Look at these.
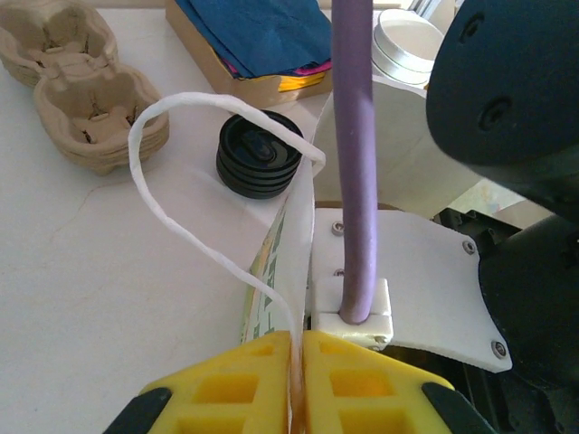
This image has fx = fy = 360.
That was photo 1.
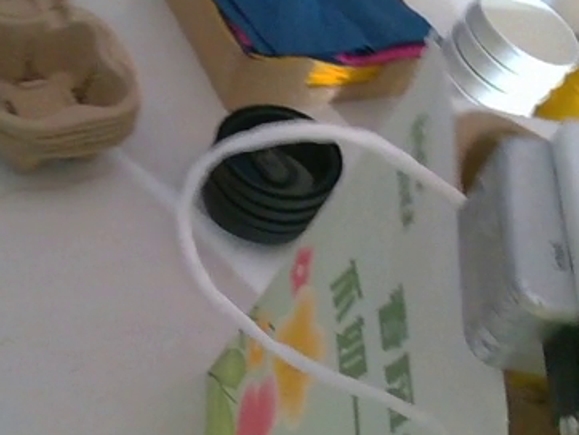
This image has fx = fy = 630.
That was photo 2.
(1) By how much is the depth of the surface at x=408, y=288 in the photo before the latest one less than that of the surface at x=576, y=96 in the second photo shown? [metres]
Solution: 0.453 m
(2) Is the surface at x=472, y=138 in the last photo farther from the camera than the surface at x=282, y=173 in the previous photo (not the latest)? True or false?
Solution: false
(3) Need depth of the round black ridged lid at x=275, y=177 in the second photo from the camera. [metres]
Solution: 0.434 m
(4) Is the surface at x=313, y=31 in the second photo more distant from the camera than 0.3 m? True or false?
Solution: true
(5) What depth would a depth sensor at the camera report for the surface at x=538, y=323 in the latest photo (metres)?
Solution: 0.100 m
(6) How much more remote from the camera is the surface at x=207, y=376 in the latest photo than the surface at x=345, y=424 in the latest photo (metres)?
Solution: 0.183 m
